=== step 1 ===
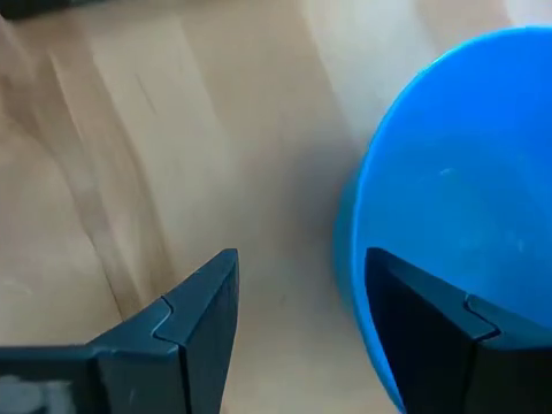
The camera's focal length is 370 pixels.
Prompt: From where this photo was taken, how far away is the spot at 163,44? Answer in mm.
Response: That's 127 mm.

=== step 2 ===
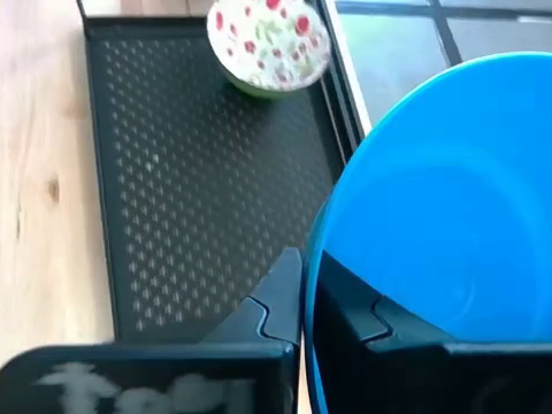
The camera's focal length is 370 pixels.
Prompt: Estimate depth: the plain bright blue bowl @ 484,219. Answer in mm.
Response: Looks like 134 mm.

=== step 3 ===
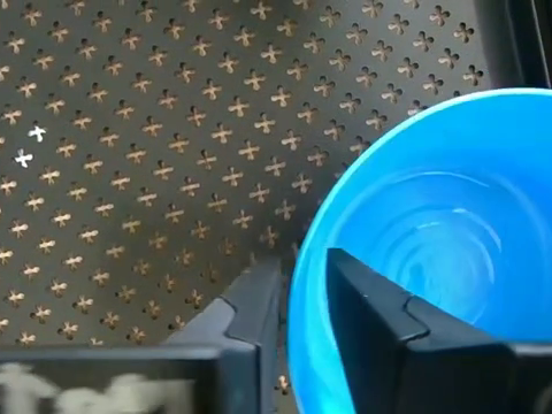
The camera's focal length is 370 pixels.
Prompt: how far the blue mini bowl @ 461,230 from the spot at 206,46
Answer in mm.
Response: ~112 mm

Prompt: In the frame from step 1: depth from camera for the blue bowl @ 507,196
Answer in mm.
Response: Approximately 143 mm.

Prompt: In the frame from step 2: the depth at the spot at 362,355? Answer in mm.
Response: Roughly 61 mm from the viewpoint.

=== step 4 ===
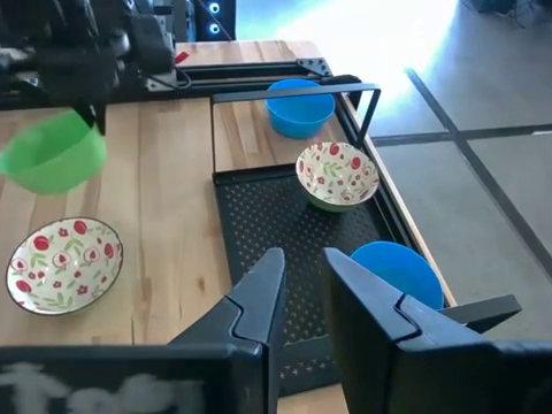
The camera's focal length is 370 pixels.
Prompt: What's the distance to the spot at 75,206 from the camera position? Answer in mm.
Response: It's roughly 520 mm from the lens.

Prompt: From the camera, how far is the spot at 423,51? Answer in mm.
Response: That's 2593 mm.

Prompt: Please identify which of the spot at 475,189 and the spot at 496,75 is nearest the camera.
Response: The spot at 475,189 is closest.

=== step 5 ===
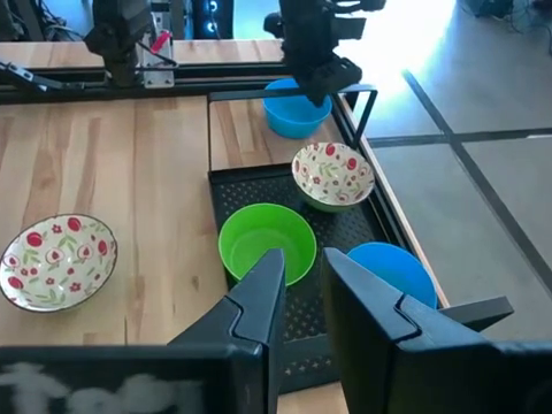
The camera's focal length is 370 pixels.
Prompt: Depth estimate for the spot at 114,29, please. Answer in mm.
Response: Somewhere near 550 mm.

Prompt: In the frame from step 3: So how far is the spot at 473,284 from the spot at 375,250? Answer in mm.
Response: The distance is about 38 mm.

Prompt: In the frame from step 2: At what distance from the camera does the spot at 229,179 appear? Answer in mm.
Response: The camera is 353 mm from the spot at 229,179.

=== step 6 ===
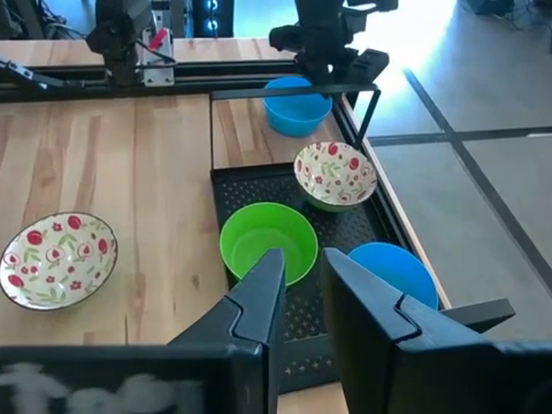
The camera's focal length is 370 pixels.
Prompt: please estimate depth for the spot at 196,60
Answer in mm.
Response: The depth is 745 mm.

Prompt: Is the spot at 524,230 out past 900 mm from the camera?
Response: yep

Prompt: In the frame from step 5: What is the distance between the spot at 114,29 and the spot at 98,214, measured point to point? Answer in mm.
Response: Approximately 277 mm.

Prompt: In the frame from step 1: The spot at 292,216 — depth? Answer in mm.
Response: I'd estimate 131 mm.

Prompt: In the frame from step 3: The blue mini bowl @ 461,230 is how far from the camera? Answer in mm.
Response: Depth: 134 mm.

